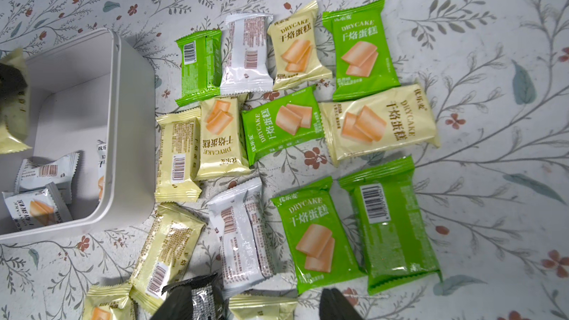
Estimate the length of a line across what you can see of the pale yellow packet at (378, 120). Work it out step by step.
Real span ~ 4.4 cm
Edge pixels: (373, 94), (384, 150)
Span in the image = sqrt((384 - 373)**2 + (150 - 94)**2) = 57 px
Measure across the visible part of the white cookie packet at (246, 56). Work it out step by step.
Real span ~ 8.4 cm
Edge pixels: (246, 13), (246, 92)
Span in the image = 92 - 13 = 79 px
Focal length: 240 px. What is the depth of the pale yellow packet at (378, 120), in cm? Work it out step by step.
Depth = focal length * real span / span in the image = 240 * 4.4 / 57 = 18.5 cm
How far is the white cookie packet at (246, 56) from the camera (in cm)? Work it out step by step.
Depth = focal length * real span / span in the image = 240 * 8.4 / 79 = 25.5 cm
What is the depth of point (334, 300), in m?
0.083
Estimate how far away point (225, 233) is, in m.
0.203
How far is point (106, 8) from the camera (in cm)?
35.0
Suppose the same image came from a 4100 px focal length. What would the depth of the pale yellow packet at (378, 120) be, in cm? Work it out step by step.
Depth = focal length * real span / span in the image = 4100 * 4.4 / 57 = 316.5 cm
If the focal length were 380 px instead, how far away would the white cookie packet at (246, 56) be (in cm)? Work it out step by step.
Depth = focal length * real span / span in the image = 380 * 8.4 / 79 = 40.4 cm
